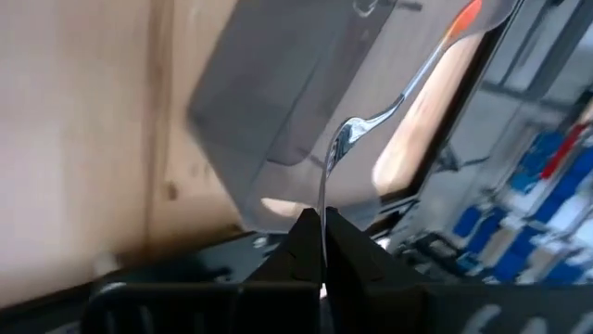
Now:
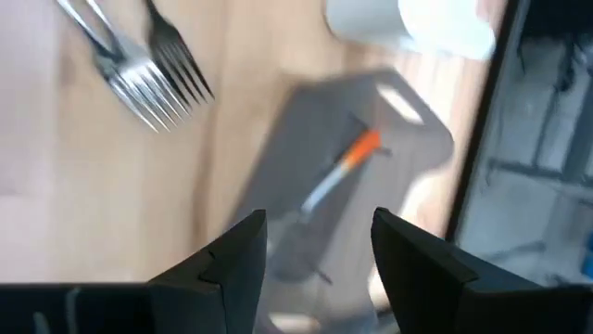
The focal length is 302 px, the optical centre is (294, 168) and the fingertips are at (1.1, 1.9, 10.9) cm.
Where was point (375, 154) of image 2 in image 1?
[396, 9]
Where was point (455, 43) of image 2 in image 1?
out of view
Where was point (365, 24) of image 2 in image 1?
out of view
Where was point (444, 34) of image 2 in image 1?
out of view
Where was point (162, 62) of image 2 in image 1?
out of view
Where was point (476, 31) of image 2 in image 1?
out of view
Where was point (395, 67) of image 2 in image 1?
out of view
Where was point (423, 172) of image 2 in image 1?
[471, 35]
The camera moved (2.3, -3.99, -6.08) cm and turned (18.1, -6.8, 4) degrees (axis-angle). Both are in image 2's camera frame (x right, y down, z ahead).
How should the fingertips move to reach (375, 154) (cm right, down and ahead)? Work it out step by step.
In image 1: (396, 9)
Lens distortion: small
Corrected for the turn = (396, 9) rotated by (-18.1, 6.8, -4) degrees = (417, 105)
Shift in y = 105 - 154 = -49 px
Pixels from centre = 105 - 168 = -63 px
Depth = (focal length * move down - pixels from centre * move ahead) / shift = (302 * (-3.99) - (-63) * (-6.08)) / (-49) = (-1204.98 - 383.04) / (-49) = -1588.02 / (-49) = 32.4 cm
Right of the camera = (x - centre x) * depth / focal length = (375 - 294) * 32.4 / 302 = 8.7 cm
Down from the camera = (y - centre y) * depth / focal length = (154 - 168) * 32.4 / 302 = -1.5 cm
From the fingertips = (right, down, depth) - fingertips = (8.7, -1.5, 32.4) - (1.1, 1.9, 10.9) = (7.6, -3.4, 21.5) cm
Between the fingers? no
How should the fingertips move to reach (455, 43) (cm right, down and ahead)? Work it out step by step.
In image 1: out of view, so can't triangulate
Estimated depth ≈ 23.0 cm
Right of the camera ≈ 12.4 cm
Down from the camera ≈ -9.7 cm
From the fingertips = (right, down, depth) - fingertips = (12.4, -9.7, 23.0) - (1.1, 1.9, 10.9) = (11.3, -11.6, 12.1) cm
Between the fingers? no
